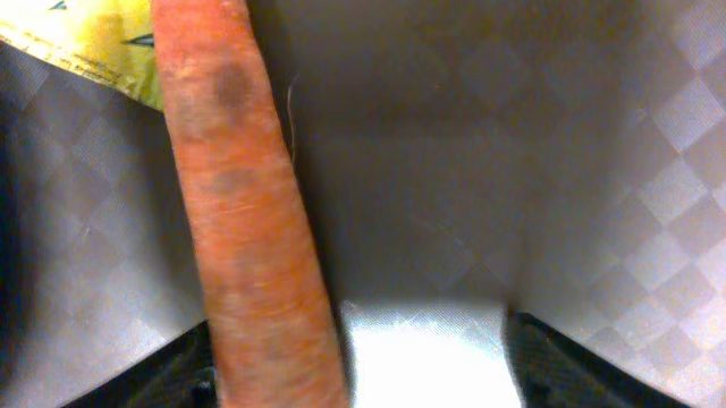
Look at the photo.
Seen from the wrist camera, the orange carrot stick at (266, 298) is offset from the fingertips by 0.019 metres to the left.
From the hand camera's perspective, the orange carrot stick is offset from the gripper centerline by 0.023 metres up.
